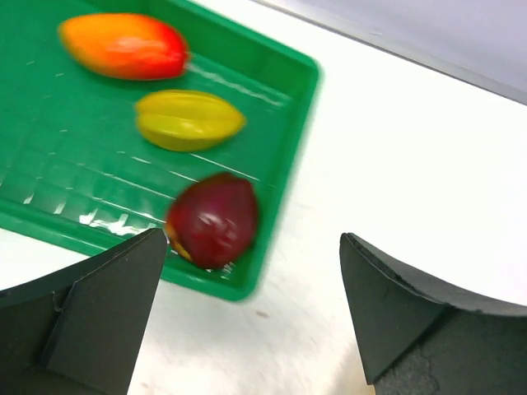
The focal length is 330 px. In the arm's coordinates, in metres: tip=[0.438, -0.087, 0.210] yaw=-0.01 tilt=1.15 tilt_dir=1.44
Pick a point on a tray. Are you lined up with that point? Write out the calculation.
Tray: pixel (49, 173)
Where the gripper would land if lowered straight down: (217, 257)
Gap right in the picture ≈ -0.154 m
Gap up in the picture ≈ 0.076 m
Picture right, in the arm's axes = (cos(yaw), sin(yaw)) = (cos(-0.01), sin(-0.01)) = (1.000, -0.010)
Picture up, in the arm's axes = (-sin(yaw), cos(yaw)) = (0.010, 1.000)
Move = gap right · picture right + gap up · picture up = -0.154 · (1.000, -0.010) + 0.076 · (0.010, 1.000) = (-0.153, 0.078) m
Goal = tip + move = (0.438, -0.087) + (-0.153, 0.078) = (0.285, -0.009) m
Distance to move = √((-0.153)² + 0.078²) = 0.172 m
Lined up (within 0.02 m)? 0.172 ≥ 0.02, so no
